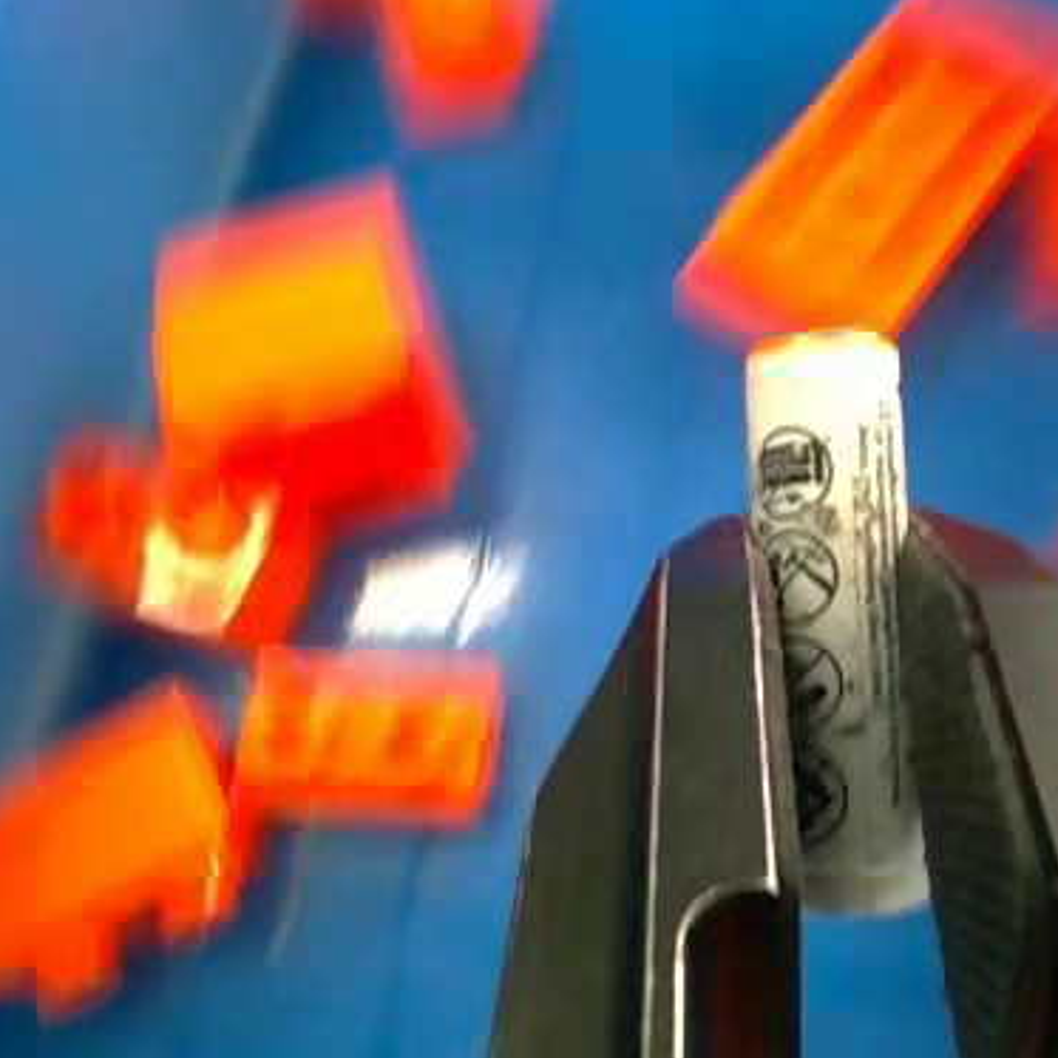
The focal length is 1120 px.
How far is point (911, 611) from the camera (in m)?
0.088
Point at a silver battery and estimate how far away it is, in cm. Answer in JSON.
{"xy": [826, 529], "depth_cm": 9.5}
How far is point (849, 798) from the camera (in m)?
0.089
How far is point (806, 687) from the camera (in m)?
0.091
